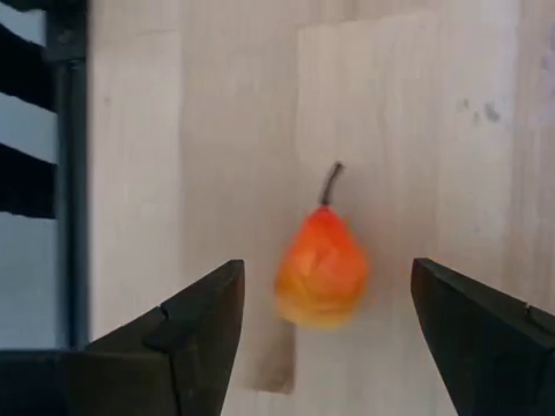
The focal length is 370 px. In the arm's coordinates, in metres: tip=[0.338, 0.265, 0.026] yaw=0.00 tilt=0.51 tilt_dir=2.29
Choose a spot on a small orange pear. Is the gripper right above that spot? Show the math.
Small orange pear: at (320, 268)
Spot straight below the gripper: (326, 272)
Error right in the picture ≈ -0.002 m
Error up in the picture ≈ 0.001 m
Picture right, in the arm's axes = (cos(yaw), sin(yaw)) = (cos(0.00), sin(0.00)) = (1.000, 0.000)
Picture up, in the arm's axes = (-sin(yaw), cos(yaw)) = (0.000, 1.000)
Move = error right × picture right + error up × picture up = -0.002 × (1.000, 0.000) + 0.001 × (0.000, 1.000) = (-0.002, 0.001) m
Goal = tip + move = (0.338, 0.265) + (-0.002, 0.001) = (0.336, 0.266) m
Length of the move = √((-0.002)² + 0.001²) = 0.002 m
Lined up (within 0.02 m)? 0.002 < 0.02, so yes
